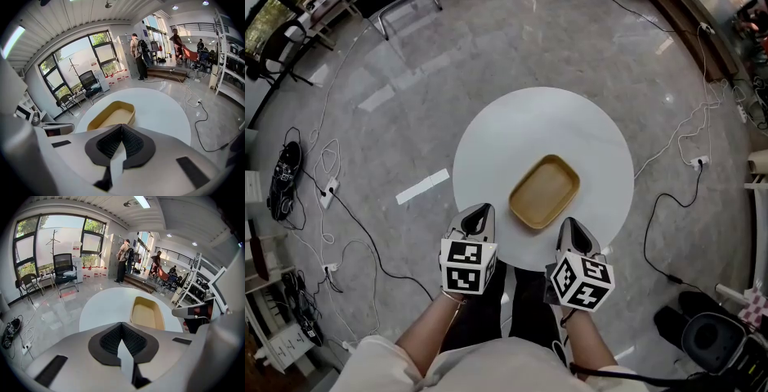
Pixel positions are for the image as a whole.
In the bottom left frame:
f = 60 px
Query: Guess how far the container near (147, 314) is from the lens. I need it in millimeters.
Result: 225
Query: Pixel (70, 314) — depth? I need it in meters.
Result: 0.776
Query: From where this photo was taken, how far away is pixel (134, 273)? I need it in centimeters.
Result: 308.4
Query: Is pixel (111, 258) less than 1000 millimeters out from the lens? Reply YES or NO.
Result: NO
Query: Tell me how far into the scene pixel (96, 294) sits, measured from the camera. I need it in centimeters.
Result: 29.4
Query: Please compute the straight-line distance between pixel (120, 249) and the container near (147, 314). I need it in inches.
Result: 76.5
